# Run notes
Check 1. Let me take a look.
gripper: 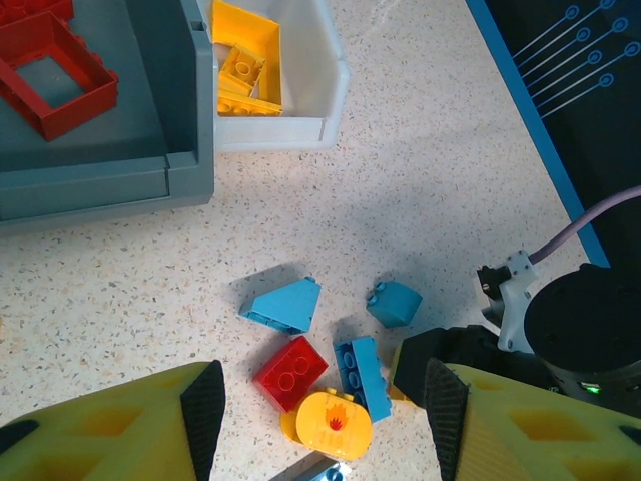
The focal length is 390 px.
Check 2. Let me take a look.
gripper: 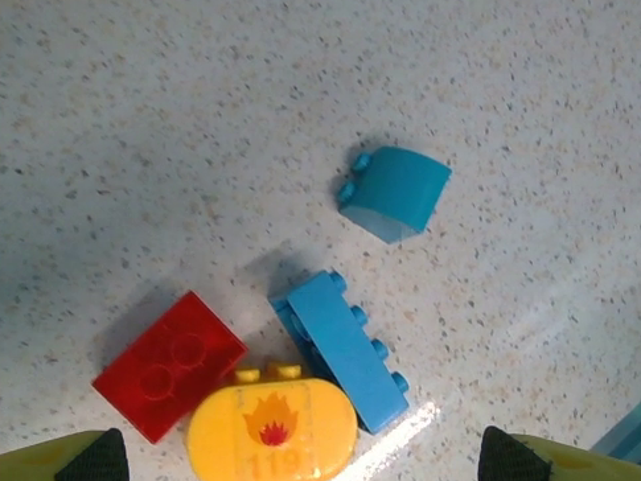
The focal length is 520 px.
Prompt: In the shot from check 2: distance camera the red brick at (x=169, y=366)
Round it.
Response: 19 centimetres, roughly.

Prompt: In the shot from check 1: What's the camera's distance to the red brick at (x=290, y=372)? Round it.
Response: The red brick at (x=290, y=372) sits about 29 centimetres away.

